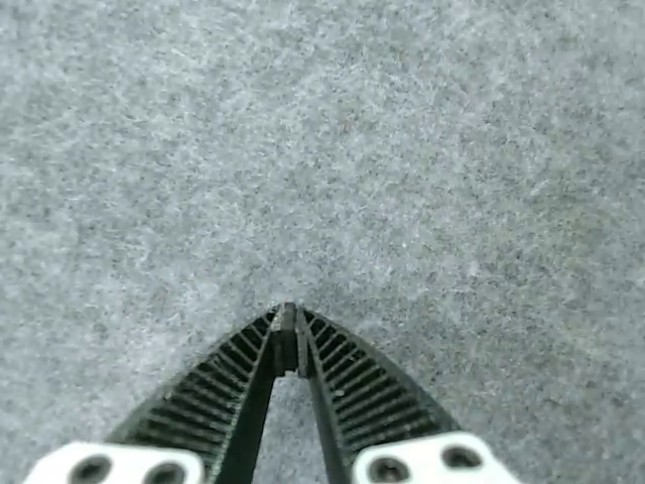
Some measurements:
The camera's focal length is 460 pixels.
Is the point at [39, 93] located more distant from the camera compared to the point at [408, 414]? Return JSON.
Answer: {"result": true}
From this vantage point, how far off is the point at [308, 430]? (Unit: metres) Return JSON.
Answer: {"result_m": 0.137}
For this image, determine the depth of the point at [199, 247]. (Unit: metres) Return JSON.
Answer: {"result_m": 0.142}
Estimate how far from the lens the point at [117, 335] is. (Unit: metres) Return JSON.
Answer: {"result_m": 0.138}
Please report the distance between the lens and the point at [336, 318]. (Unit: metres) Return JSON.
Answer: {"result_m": 0.141}
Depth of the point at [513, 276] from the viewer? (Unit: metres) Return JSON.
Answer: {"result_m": 0.145}
